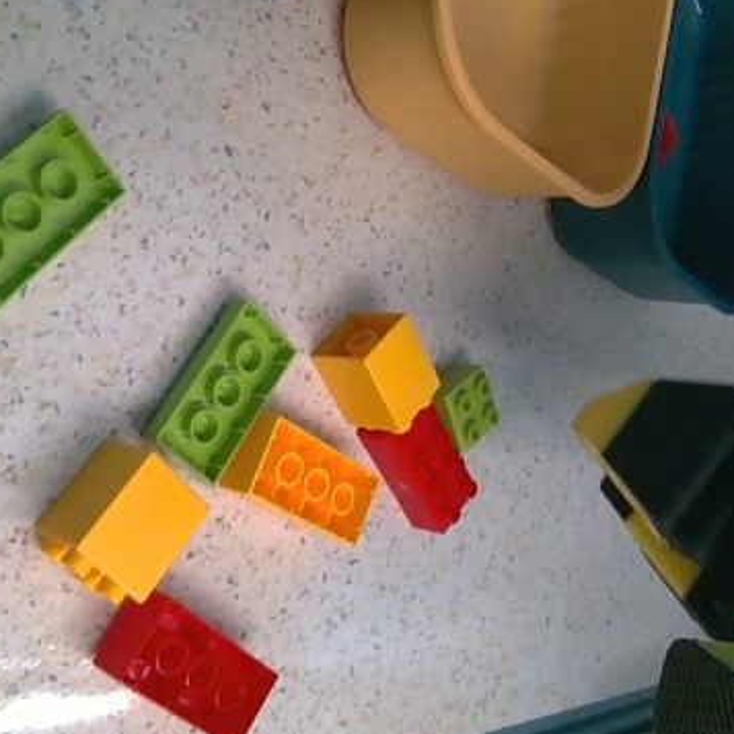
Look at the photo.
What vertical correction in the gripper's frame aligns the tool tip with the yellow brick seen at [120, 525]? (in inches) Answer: 3.0 in down
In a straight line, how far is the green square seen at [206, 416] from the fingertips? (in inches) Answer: 8.0 in
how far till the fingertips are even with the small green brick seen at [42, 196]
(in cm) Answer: 17.6 cm
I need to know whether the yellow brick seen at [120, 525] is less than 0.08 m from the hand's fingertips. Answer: no
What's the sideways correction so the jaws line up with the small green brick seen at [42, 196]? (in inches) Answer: 3.3 in to the left
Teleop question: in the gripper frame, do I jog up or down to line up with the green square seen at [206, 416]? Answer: down
